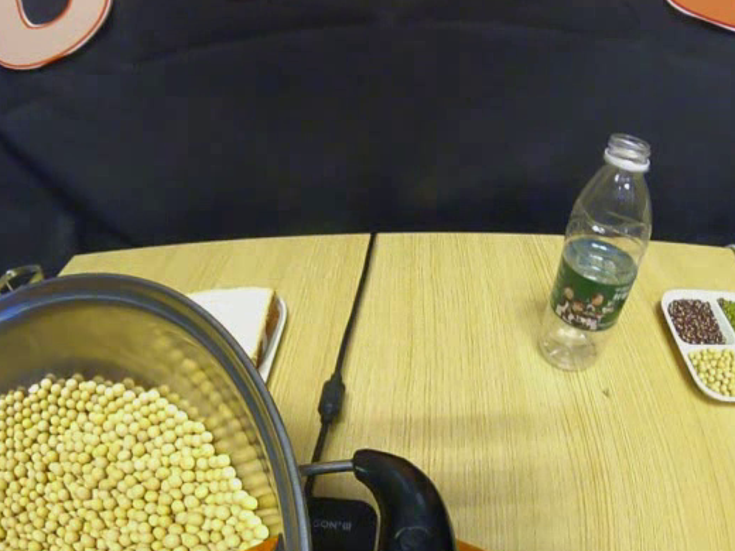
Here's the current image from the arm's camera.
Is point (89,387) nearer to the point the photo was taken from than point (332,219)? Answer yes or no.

Yes.

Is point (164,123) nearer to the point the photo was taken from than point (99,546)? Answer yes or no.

No.

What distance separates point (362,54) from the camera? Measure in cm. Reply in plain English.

Along the camera's viewing axis, point (362,54) is 50.8 centimeters out.

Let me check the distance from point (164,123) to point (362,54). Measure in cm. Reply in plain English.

The Euclidean distance from point (164,123) to point (362,54) measures 26.8 centimeters.

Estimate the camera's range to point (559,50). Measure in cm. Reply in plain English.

The scene depth at point (559,50) is 48.9 centimeters.

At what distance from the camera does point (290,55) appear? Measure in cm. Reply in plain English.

The distance from the camera to point (290,55) is 50.8 centimeters.

